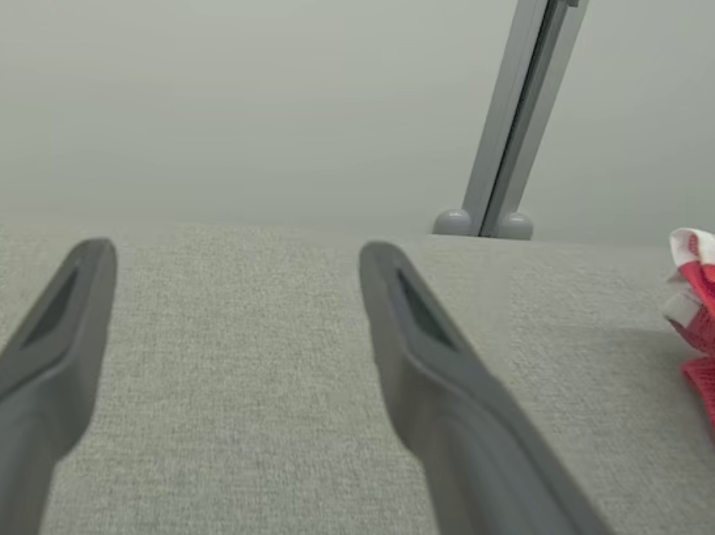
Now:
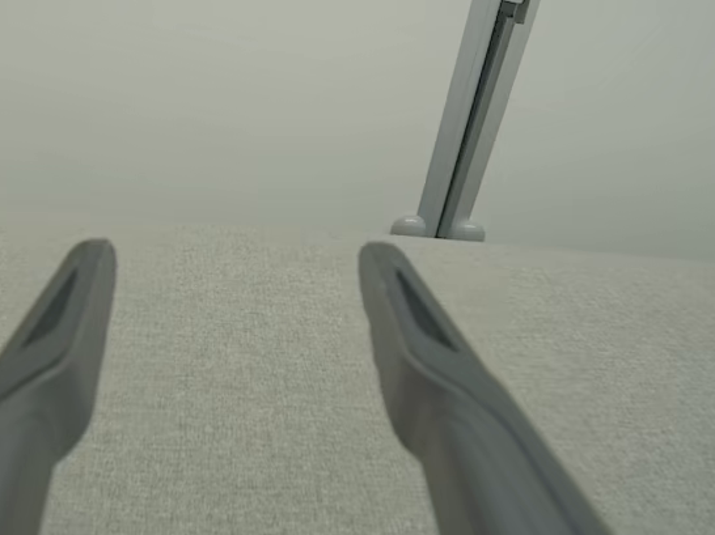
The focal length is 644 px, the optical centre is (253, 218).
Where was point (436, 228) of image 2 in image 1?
[481, 222]
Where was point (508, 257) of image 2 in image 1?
[580, 259]
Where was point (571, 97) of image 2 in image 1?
[626, 83]
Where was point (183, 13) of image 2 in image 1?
[219, 3]
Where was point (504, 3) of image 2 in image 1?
out of view
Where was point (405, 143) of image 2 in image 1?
[450, 134]
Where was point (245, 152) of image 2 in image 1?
[283, 146]
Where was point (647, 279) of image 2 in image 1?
out of view
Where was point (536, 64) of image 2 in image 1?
[589, 49]
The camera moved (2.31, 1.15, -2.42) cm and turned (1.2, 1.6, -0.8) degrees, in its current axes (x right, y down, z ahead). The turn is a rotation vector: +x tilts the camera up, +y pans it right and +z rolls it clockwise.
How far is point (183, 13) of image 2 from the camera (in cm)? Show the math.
In image 1: (219, 3)
Lens distortion: small
With the camera's turn undone = (219, 3) rotated by (-1.2, -1.6, 0.8) degrees = (204, 17)
Disparity in x = 204 - 183 = 21 px
Pixels from centre = 204 - 253 = -49 px
Depth = (focal length × move right - pixels from centre × move ahead) / disparity = (644 × 2.31 - (-49) × (-2.42)) / 21 = (1487.64 - 118.58) / 21 = 1369.06 / 21 = 65.2 cm
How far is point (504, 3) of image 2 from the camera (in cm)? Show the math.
In image 1: out of view, so can't triangulate
Depth ≈ 65.7 cm
